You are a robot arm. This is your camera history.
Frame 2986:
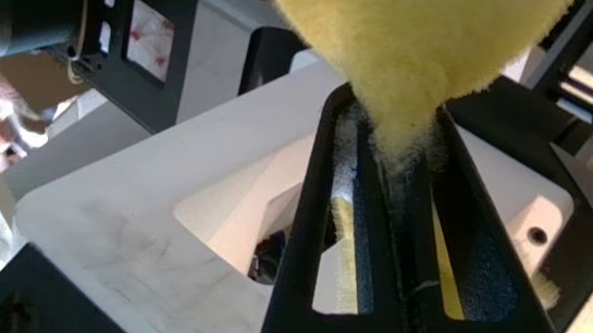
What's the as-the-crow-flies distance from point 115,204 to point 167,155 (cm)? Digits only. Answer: 4.2
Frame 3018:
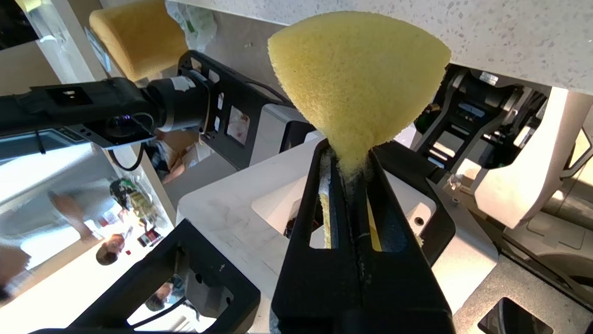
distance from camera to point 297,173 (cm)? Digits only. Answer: 36.8
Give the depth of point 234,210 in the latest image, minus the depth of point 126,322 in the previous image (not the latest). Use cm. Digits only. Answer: 4.8
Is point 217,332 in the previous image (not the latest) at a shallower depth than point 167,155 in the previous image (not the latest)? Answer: yes
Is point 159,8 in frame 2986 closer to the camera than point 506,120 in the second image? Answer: yes
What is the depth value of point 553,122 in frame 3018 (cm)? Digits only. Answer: 76.4
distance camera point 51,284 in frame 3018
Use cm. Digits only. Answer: 339.1
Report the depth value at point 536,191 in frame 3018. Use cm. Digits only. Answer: 88.6
